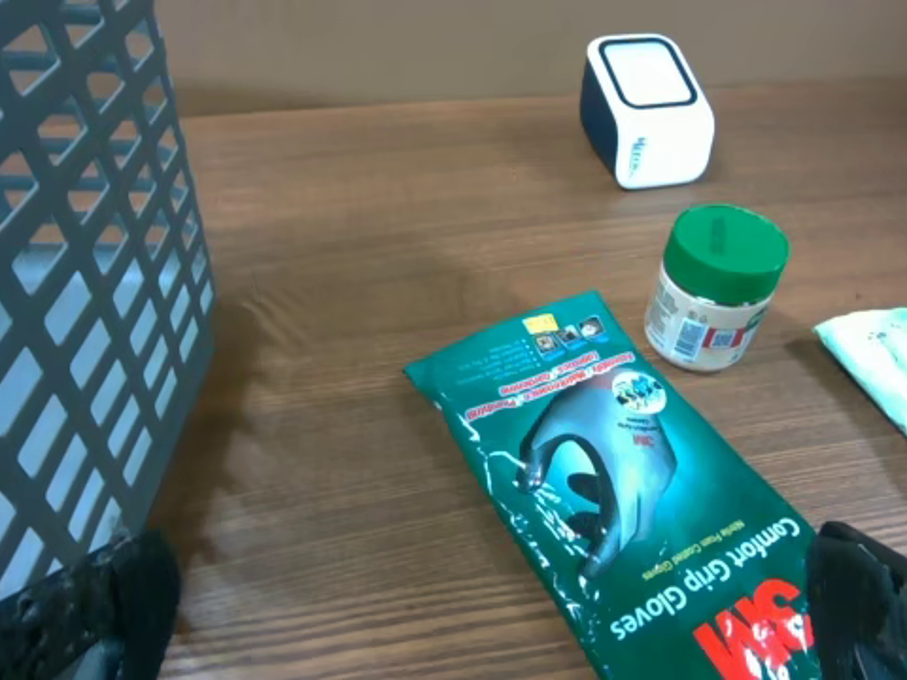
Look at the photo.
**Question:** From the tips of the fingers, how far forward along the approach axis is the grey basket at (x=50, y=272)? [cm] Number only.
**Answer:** 11.1

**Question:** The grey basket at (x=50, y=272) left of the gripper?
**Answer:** yep

